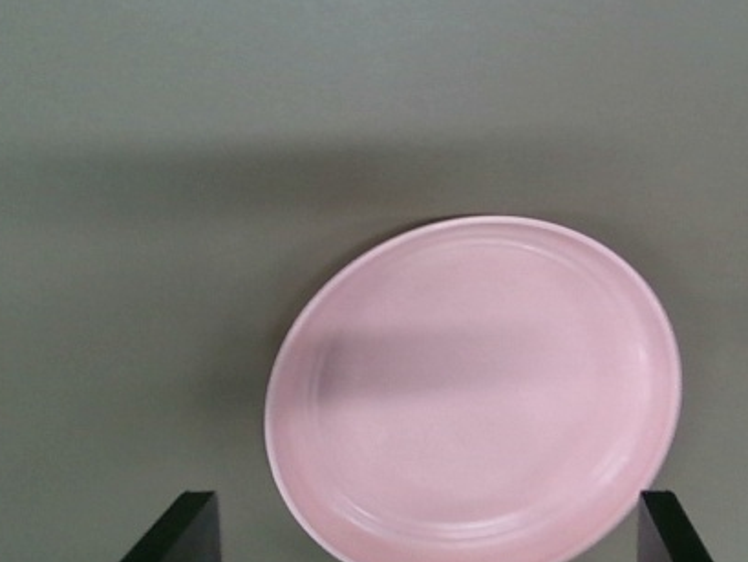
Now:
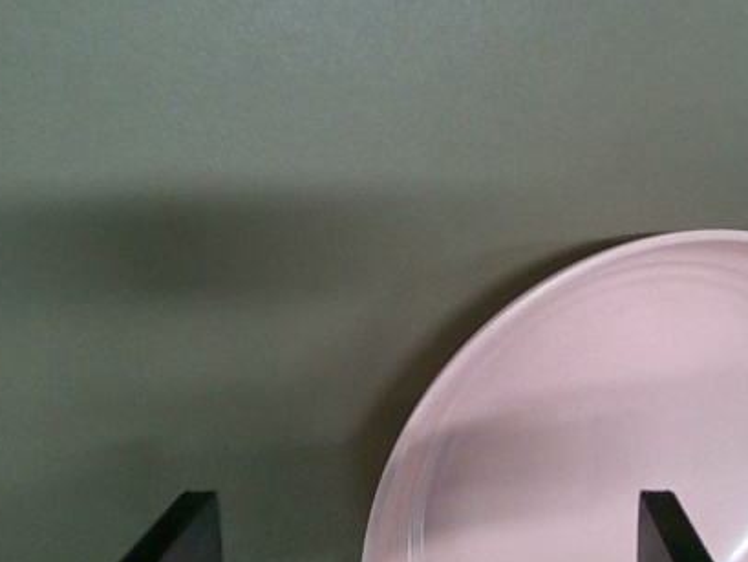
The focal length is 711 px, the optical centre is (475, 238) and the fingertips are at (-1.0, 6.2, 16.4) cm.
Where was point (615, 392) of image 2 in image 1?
[454, 321]
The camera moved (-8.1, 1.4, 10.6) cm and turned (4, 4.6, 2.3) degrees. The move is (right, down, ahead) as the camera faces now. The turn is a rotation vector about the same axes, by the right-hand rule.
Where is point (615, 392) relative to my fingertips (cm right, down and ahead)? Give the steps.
Same point in image 1: (454, 321)
Lens distortion: small
Corrected for the turn = (454, 321) rotated by (-4, -4.6, -2.3) degrees = (400, 374)
Shift in x = 400 - 615 = -215 px
Pixels from centre = 400 - 475 = -75 px
Depth = (focal length * move right - pixels from centre * move ahead) / shift = (711 * (-8.1) - (-75) * 10.6) / (-215) = (-5759.1 - (-795)) / (-215) = -4964.1 / (-215) = 23.1 cm
Right of the camera = (x - centre x) * depth / focal length = (615 - 475) * 23.1 / 711 = 4.5 cm
Down from the camera = (y - centre y) * depth / focal length = (392 - 238) * 23.1 / 711 = 5.0 cm
Offset = (right, down, depth) - fingertips = (4.5, 5.0, 23.1) - (-1.0, 6.2, 16.4) = (5.5, -1.2, 6.7) cm
Would the fingertips close on that exact spot? no
